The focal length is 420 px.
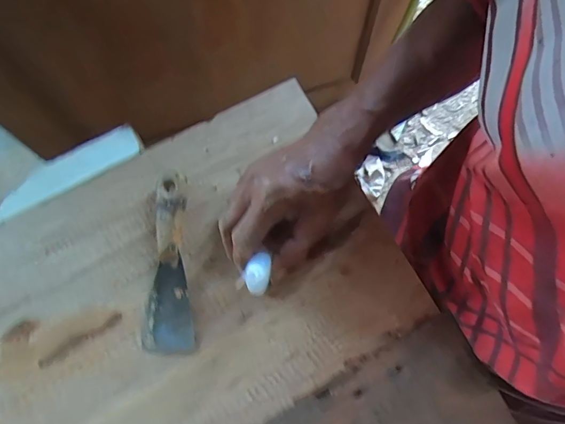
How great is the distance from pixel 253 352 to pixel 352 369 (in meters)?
0.09

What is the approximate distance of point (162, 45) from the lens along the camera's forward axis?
3.025 feet

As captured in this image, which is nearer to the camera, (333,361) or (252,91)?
(333,361)

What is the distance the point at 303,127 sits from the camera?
436 millimetres

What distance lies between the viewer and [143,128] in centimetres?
115.0

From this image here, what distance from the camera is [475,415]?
363mm

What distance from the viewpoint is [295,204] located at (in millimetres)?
337

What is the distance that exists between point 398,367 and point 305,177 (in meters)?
0.19

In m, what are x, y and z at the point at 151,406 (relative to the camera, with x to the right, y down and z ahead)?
(-0.114, 0.168, 0.364)

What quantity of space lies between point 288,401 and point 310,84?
0.97 metres

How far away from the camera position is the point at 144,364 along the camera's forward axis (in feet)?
1.22

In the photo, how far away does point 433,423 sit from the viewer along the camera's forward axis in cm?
36.0

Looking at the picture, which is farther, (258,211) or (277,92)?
(277,92)

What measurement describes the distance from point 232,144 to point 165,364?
21.9cm

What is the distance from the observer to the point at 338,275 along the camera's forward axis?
0.39 metres

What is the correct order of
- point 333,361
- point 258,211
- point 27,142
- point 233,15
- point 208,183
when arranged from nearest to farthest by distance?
point 258,211 < point 333,361 < point 208,183 < point 233,15 < point 27,142

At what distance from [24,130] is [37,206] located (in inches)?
27.64

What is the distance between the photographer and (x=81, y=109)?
3.305 ft

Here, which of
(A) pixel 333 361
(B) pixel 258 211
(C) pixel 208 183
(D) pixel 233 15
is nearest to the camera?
(B) pixel 258 211

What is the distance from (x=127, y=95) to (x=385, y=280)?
2.876ft

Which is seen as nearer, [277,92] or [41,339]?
[41,339]

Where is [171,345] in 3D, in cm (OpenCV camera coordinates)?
(-10.0, 12.0, 37.6)

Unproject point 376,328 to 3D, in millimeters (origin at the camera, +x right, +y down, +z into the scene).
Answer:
(85, 106, 382)
